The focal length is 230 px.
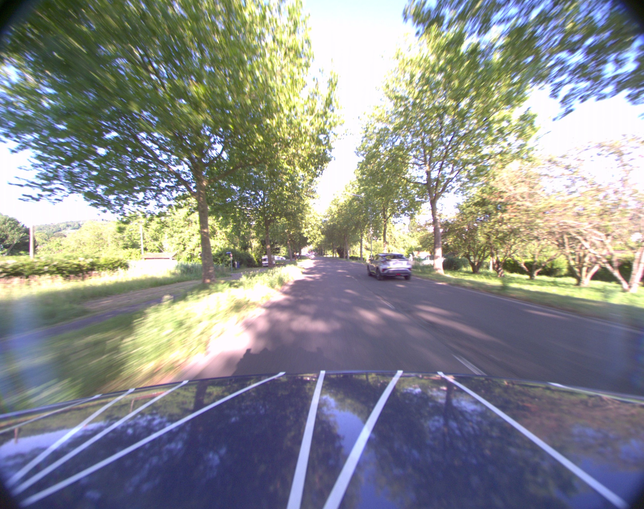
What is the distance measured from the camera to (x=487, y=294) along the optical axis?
8.01 metres

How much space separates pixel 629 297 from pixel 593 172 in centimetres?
925

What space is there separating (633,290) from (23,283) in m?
39.2

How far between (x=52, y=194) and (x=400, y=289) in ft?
46.7

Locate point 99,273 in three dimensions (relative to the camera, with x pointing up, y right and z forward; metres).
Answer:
(-1.90, -21.84, 22.56)

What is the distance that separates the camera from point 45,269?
1738cm

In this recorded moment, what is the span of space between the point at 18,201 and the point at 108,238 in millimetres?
63288

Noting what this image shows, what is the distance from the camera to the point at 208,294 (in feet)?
29.8

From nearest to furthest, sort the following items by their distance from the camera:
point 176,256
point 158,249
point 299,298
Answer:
1. point 299,298
2. point 176,256
3. point 158,249

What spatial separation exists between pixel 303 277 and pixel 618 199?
68.5 feet

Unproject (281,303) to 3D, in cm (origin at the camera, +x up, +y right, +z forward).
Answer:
(-173, -142, 808)

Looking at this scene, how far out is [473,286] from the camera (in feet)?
30.5

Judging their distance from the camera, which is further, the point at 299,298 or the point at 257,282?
the point at 257,282

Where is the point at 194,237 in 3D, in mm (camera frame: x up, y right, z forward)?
(2637, -20242, 36457)

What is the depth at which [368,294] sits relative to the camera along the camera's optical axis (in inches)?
351

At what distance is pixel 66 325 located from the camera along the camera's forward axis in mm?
9488

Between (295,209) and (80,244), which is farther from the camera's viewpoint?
(80,244)

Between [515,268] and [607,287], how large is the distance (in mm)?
13137

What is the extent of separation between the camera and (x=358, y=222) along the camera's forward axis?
46.3 metres

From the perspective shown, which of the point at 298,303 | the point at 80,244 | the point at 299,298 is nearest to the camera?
the point at 298,303

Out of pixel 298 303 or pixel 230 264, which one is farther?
pixel 230 264

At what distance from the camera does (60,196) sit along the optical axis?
9.40 m

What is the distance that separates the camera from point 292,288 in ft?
38.1
